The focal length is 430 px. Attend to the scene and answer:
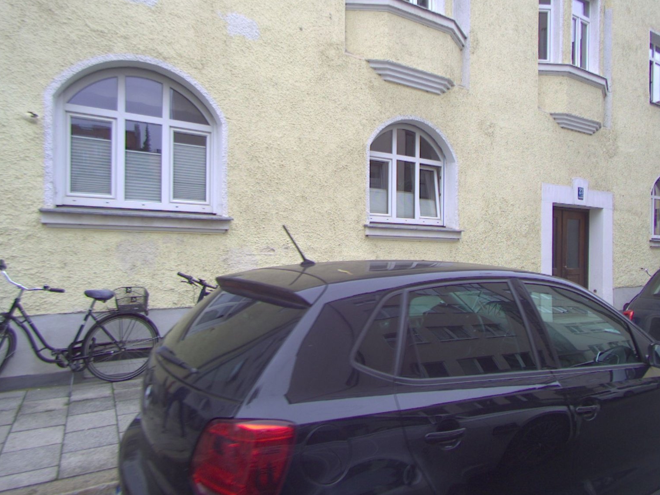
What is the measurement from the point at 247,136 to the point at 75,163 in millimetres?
1907

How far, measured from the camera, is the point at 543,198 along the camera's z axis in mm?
8182

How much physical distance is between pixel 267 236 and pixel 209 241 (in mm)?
742

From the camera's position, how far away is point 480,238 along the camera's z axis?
7374 mm

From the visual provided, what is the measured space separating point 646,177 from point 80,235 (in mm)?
11724

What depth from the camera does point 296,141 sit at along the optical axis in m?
5.69

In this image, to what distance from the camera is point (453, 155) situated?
7096 mm

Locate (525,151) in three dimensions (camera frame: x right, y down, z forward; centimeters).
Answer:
(370, -174, 800)

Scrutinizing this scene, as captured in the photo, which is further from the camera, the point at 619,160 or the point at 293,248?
the point at 619,160

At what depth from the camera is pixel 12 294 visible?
4081mm

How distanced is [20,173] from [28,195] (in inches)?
8.3

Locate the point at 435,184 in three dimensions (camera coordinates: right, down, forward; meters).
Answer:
(1.84, -1.05, 7.39)

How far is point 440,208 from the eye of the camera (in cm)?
724

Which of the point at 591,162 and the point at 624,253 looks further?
the point at 624,253

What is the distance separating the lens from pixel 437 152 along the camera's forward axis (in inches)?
284

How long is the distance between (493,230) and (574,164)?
2823 mm

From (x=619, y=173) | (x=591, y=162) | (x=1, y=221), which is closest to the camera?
(x=1, y=221)

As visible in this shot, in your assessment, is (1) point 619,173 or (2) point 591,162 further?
(1) point 619,173

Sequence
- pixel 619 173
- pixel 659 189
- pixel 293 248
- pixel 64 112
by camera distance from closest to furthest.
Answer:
pixel 64 112 < pixel 293 248 < pixel 619 173 < pixel 659 189

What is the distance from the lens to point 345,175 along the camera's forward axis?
6056 millimetres

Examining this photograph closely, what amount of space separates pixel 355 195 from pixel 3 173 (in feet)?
13.1

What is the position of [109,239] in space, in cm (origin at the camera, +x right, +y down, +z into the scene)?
(-235, -8, 464)

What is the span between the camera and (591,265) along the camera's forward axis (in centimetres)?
924
